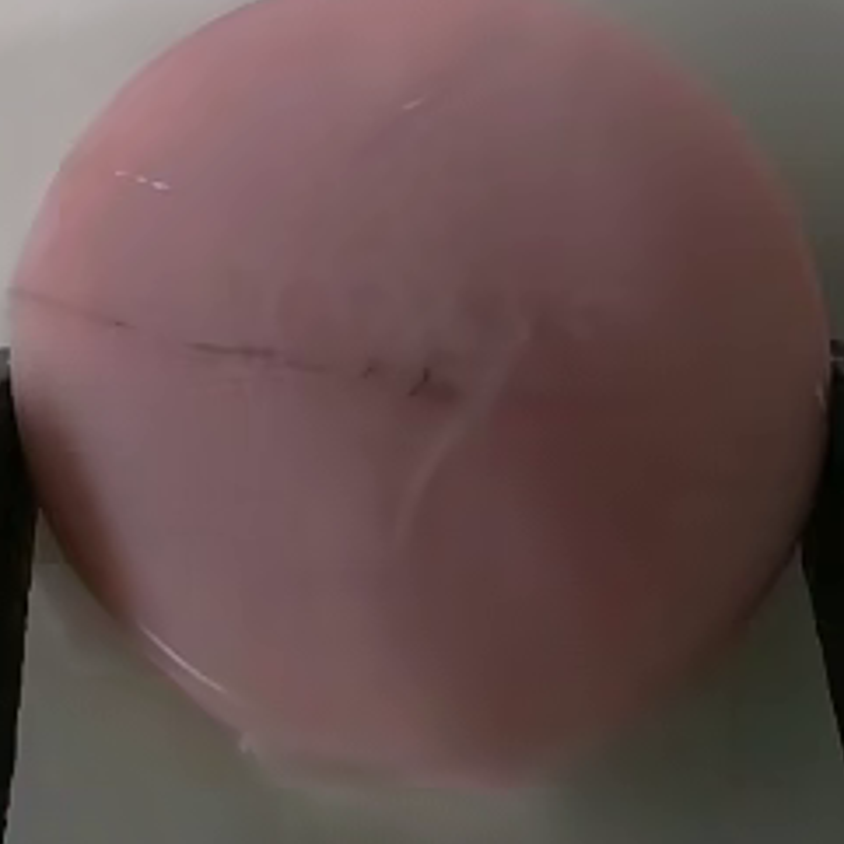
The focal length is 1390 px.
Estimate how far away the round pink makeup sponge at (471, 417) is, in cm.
8.4
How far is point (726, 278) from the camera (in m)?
0.082
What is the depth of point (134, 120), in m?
0.087
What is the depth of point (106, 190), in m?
0.086
